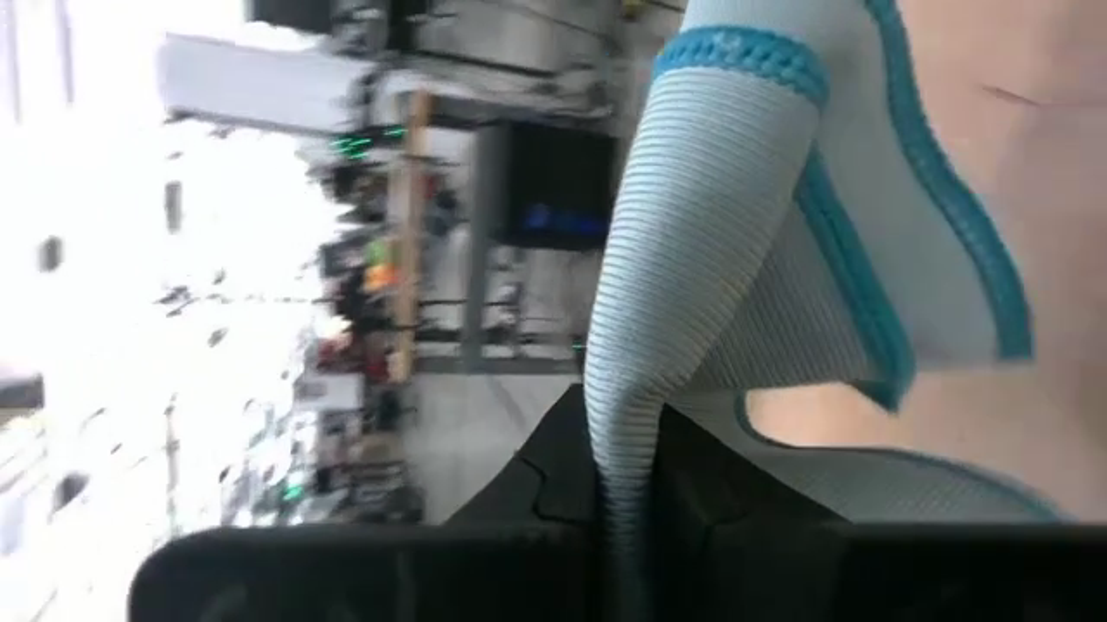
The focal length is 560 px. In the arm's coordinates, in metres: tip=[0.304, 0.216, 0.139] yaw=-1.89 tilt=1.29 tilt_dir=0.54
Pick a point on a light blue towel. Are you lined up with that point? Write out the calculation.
Light blue towel: pixel (625, 453)
Where the gripper would land if lowered vertically: (1070, 440)
Gap right in the image ~ 0.025 m (measured parallel to the ground, though from here the point appears left of the landing spot)
Gap up in the image ~ -0.010 m
Image right, in the arm's axes = (cos(yaw), sin(yaw)) = (cos(-1.89), sin(-1.89)) = (-0.314, -0.949)
Image up, in the arm's axes = (-sin(yaw), cos(yaw)) = (0.949, -0.314)
Move = gap right * image right + gap up * image up = 0.025 * (-0.314, -0.949) + (-0.010) * (0.949, -0.314) = (-0.017, -0.021) m
New position = tip + move = (0.304, 0.216) + (-0.017, -0.021) = (0.287, 0.195) m
Distance to move = sqrt((-0.017)**2 + (-0.021)**2) = 0.027 m
Lined up (within 0.02 m)? 0.027 >= 0.02, so no
